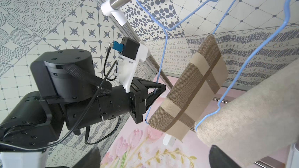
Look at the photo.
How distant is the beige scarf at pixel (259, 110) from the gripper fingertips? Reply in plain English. I'd put it at 21.0 cm.
